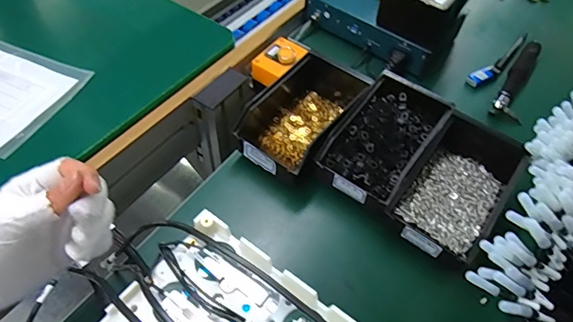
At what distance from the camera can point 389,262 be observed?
0.490 m

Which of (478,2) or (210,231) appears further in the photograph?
(478,2)

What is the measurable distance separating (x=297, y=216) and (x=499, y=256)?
234mm

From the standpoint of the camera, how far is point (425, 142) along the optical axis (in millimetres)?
511

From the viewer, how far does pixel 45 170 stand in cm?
31.9

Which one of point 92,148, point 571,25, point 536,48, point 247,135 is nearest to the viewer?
point 92,148

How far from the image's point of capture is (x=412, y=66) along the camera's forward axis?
0.666 m

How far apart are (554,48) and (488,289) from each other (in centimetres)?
59.9

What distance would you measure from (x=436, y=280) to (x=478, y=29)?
54.0 centimetres

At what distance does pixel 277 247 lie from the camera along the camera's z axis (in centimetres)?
53.0

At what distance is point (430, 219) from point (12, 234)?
40.2cm

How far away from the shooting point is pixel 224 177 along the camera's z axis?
21.55 inches

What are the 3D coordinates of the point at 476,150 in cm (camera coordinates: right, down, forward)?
(25.2, -1.4, 56.2)

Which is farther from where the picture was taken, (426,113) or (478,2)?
(478,2)

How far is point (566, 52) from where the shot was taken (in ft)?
2.534

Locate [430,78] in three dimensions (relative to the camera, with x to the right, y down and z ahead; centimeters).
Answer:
(23.8, -13.7, 69.9)

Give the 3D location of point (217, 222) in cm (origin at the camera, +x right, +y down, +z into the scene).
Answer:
(-5.5, 4.9, 33.7)

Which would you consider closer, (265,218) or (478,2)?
(265,218)

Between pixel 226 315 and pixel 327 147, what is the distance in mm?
269

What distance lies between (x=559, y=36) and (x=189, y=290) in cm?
84.1

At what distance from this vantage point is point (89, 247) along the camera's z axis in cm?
31.8

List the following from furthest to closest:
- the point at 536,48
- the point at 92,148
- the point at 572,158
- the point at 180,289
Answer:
the point at 536,48, the point at 92,148, the point at 572,158, the point at 180,289

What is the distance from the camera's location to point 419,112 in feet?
1.873
